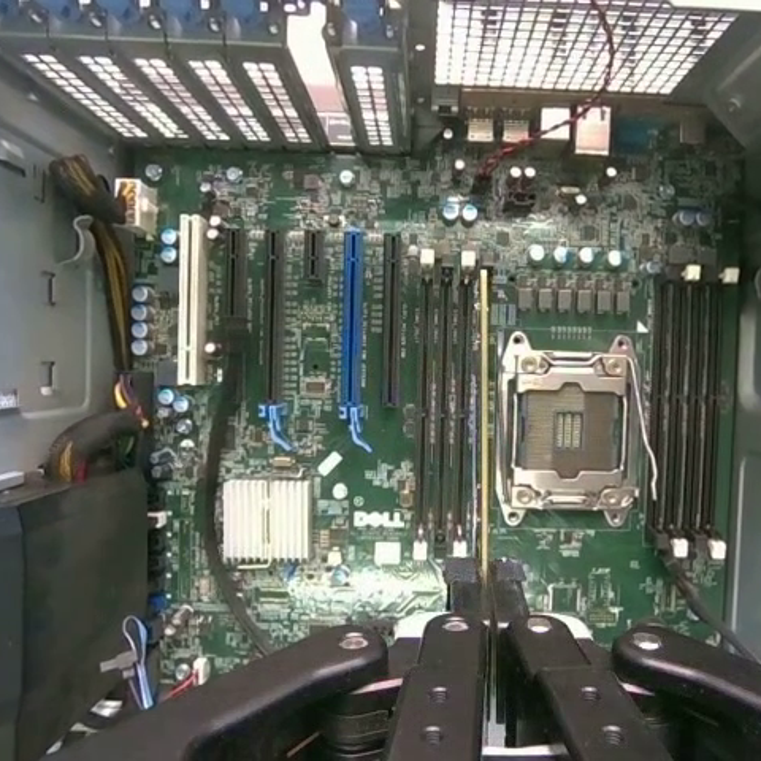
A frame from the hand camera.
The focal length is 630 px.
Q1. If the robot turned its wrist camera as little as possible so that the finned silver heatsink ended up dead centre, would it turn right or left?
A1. left

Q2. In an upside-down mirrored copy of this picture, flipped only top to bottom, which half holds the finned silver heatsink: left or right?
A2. left

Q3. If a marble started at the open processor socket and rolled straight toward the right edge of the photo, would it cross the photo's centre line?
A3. no

